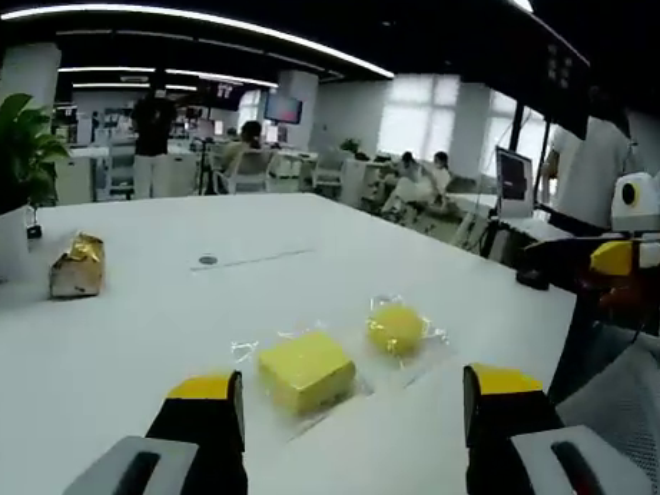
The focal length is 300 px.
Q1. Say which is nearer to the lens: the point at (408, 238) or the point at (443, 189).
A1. the point at (408, 238)

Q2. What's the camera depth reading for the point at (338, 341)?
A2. around 0.41 metres

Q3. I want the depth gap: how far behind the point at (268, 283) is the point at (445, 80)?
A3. around 4.11 metres

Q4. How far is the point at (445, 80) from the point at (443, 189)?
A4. around 2.44 metres

